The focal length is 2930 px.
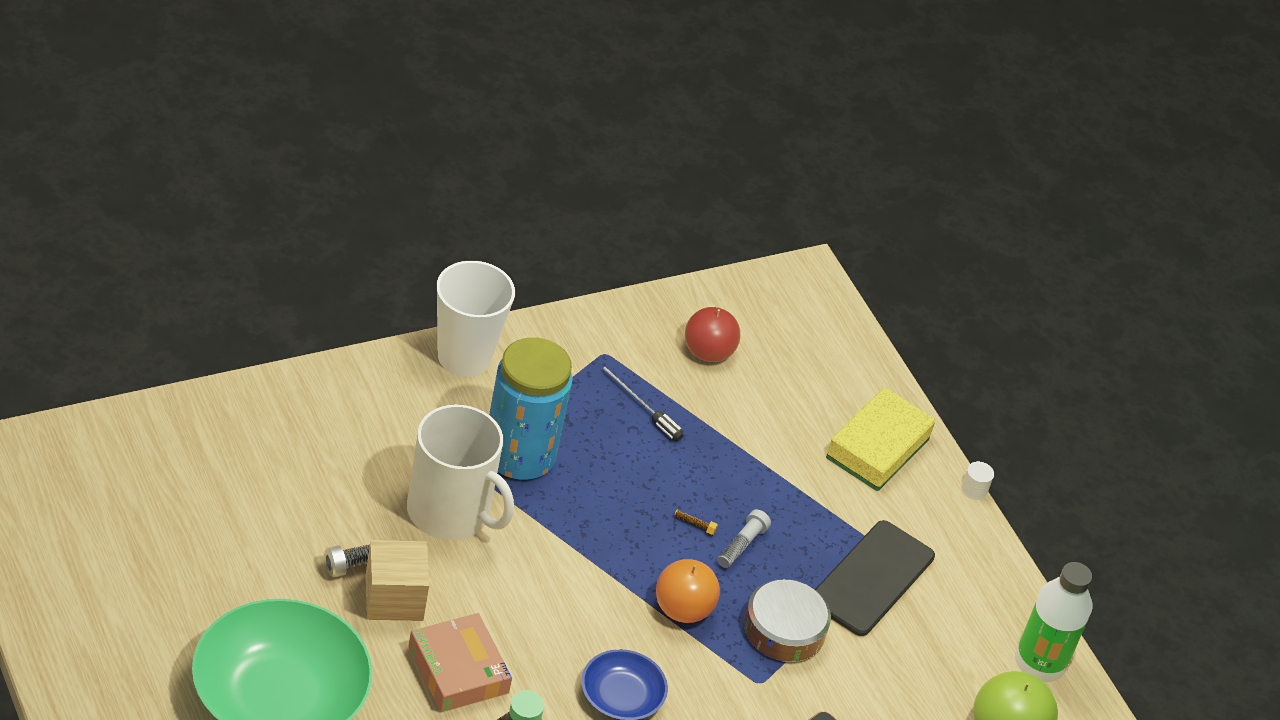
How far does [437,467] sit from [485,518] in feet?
0.31

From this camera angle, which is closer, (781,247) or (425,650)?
(425,650)

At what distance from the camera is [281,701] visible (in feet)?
9.24

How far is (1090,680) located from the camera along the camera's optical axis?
2999 mm

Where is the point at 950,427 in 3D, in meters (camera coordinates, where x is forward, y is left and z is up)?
(4.338, -0.459, -0.100)

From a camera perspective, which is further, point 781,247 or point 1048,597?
point 781,247

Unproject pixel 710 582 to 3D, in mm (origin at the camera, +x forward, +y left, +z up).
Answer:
(2938, -71, -223)

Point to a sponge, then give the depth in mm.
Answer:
(880,439), 3138 mm

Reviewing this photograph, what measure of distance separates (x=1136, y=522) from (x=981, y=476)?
119.7 centimetres

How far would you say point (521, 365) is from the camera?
297.4 cm

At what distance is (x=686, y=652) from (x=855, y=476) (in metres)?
0.32

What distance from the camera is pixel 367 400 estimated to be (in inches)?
122.26

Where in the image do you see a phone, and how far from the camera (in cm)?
(874, 576), 303.7 cm

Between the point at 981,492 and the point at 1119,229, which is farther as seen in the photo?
the point at 1119,229

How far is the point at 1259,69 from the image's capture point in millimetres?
5035

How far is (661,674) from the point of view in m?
2.90

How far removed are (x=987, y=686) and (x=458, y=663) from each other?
52.2 cm

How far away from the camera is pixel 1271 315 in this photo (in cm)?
461.5

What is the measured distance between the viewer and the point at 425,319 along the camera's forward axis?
170.07 inches
